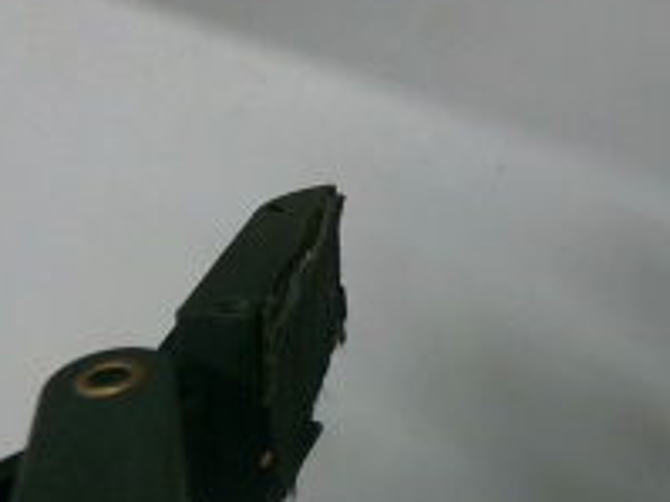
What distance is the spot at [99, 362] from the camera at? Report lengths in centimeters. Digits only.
7.3

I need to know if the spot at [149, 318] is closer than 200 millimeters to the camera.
Yes

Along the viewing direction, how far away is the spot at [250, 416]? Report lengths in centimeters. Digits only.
7.2

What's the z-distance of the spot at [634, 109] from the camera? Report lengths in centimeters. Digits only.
14.5

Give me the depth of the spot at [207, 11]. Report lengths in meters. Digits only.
0.185

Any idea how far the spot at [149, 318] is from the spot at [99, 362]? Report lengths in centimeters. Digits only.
7.5

